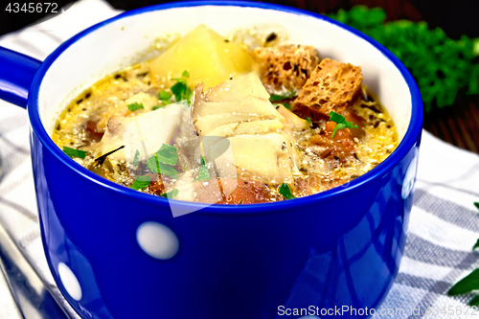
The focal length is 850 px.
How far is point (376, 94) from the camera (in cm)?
29.2
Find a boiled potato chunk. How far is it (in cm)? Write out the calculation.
Pixel: (201, 59)
Edge pixels: (150, 65), (249, 54)
Apparent span = √((249 - 150)² + (65 - 54)²) = 100 px
True span ≈ 3.6 cm
Depth = focal length × true span / apparent span = 850 × 3.6 / 100 = 30.6 cm
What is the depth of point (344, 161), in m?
0.264
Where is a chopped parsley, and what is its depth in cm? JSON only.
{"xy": [164, 161], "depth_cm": 25.0}
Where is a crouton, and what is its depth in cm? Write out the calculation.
Pixel: (329, 88)
Edge pixels: (295, 111), (359, 67)
Apparent span = √((359 - 295)² + (111 - 67)²) = 78 px
True span ≈ 2.6 cm
Depth = focal length × true span / apparent span = 850 × 2.6 / 78 = 28.3 cm
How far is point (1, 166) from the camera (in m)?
0.354
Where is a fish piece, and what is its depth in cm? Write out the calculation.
Pixel: (247, 127)
Edge pixels: (200, 84), (292, 180)
Apparent span = √((292 - 200)² + (180 - 84)²) = 133 px
True span ≈ 4.0 cm
Depth = focal length × true span / apparent span = 850 × 4.0 / 133 = 25.6 cm
